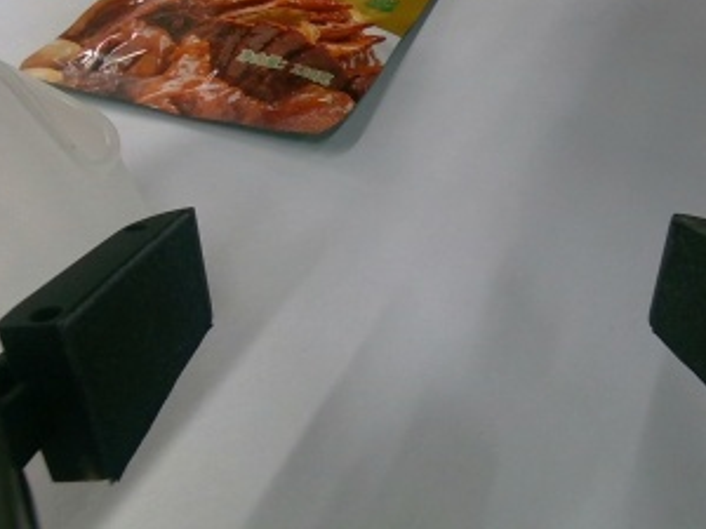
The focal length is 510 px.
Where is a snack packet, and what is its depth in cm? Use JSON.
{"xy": [234, 43], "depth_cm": 22.6}
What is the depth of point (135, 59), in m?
0.23
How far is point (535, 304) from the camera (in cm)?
15.6
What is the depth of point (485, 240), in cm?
17.1
